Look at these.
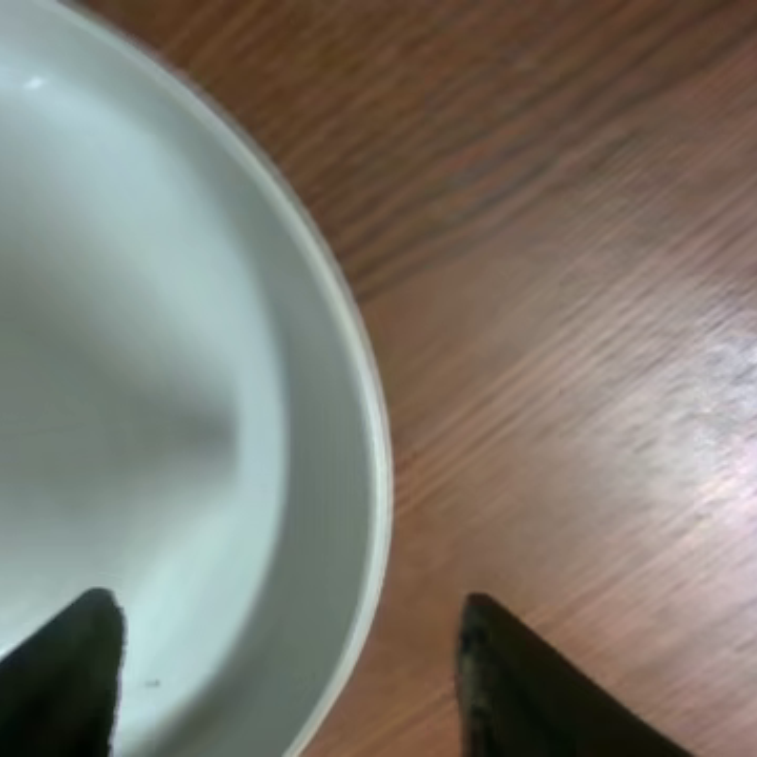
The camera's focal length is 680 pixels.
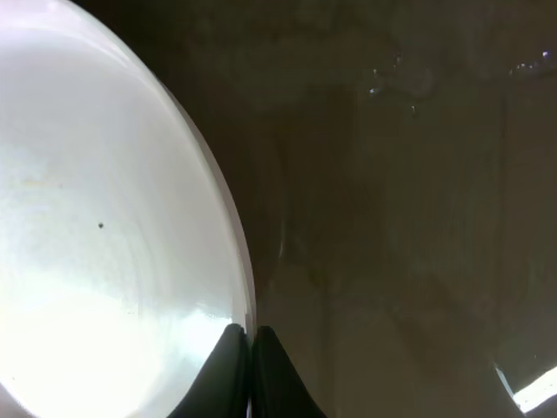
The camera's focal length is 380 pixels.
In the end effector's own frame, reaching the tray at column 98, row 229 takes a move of 2.3 inches to the left, 0.0 inches up and 2.3 inches forward.
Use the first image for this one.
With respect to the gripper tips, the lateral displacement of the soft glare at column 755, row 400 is 3.9 inches to the right.
